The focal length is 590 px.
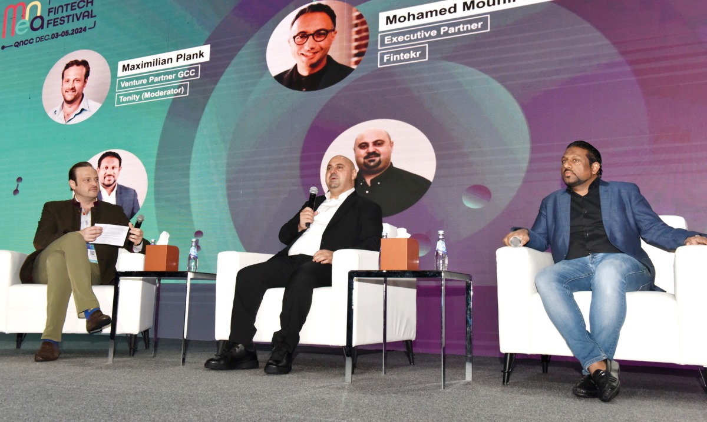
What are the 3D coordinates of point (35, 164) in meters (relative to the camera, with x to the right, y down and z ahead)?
(-2.91, -0.43, 5.43)

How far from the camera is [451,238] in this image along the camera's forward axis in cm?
380

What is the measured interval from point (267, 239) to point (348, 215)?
129 cm

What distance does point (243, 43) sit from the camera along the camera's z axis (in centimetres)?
475

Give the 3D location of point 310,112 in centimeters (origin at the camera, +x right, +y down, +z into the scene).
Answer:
(-32, -73, 439)

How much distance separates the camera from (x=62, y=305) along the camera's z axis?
10.5 feet

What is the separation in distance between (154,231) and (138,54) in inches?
63.3

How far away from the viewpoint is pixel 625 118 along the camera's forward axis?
11.4 feet

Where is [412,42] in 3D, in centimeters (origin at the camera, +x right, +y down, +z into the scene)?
(41, -117, 411)

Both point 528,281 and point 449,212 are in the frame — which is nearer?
point 528,281

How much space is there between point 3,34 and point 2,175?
1484 millimetres

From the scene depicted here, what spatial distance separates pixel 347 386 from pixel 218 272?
1.07 metres

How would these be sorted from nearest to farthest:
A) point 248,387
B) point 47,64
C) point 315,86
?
point 248,387
point 315,86
point 47,64

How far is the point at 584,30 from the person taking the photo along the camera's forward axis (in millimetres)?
3629

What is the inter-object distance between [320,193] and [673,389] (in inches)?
99.1

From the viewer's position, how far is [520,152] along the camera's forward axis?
3.69m

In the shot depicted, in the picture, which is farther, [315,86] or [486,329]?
[315,86]

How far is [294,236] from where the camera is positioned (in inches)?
136

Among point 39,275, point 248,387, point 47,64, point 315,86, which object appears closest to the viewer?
point 248,387

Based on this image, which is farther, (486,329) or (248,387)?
(486,329)

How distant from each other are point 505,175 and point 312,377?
1838mm

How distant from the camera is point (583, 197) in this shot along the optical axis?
282cm

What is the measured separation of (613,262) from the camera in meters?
2.43
